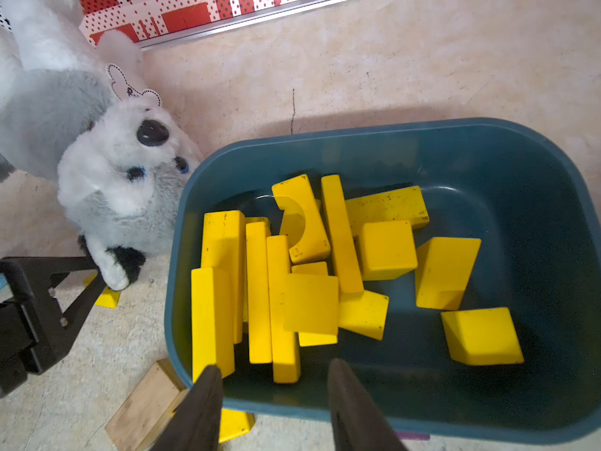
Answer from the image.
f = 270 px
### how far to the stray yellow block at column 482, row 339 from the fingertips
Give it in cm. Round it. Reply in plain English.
Straight-line range from the fingertips to the stray yellow block at column 482, row 339: 15 centimetres.

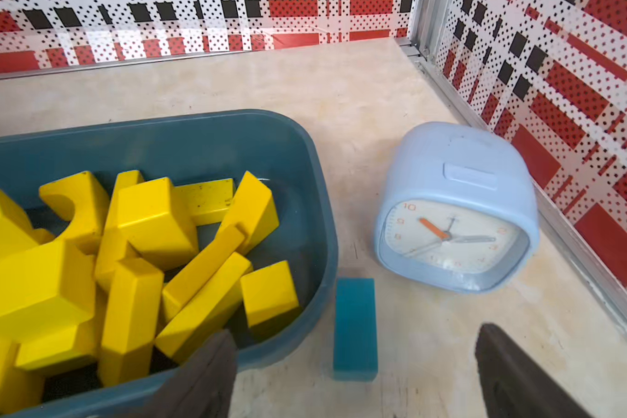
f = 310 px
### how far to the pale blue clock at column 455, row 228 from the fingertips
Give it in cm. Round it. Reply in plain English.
Straight-line range from the fingertips to the pale blue clock at column 455, row 228: 12 centimetres.

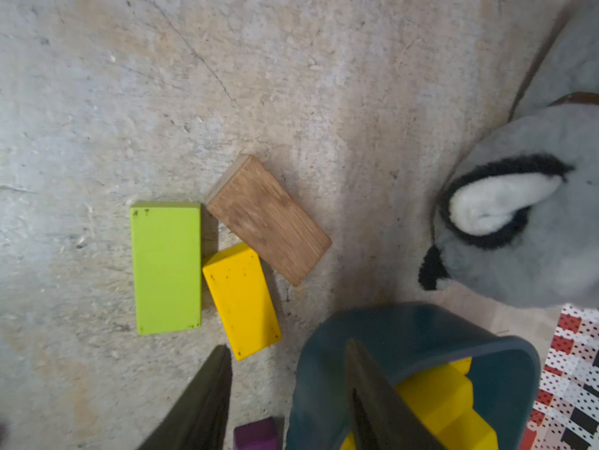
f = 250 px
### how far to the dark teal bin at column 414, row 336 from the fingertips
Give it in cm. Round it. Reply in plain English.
Straight-line range from the fingertips to the dark teal bin at column 414, row 336: 9 centimetres.

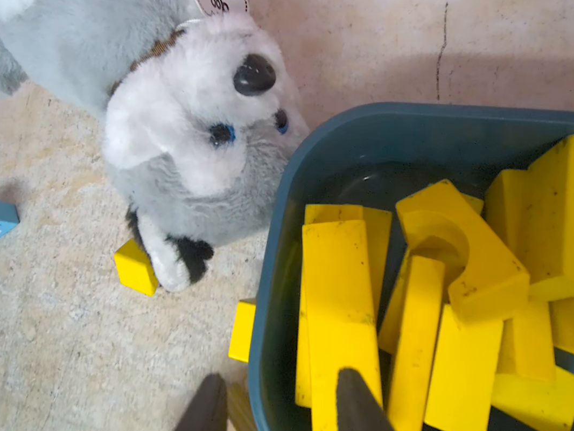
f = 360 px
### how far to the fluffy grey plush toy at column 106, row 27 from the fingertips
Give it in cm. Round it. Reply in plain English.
Straight-line range from the fingertips to the fluffy grey plush toy at column 106, row 27: 18 centimetres.

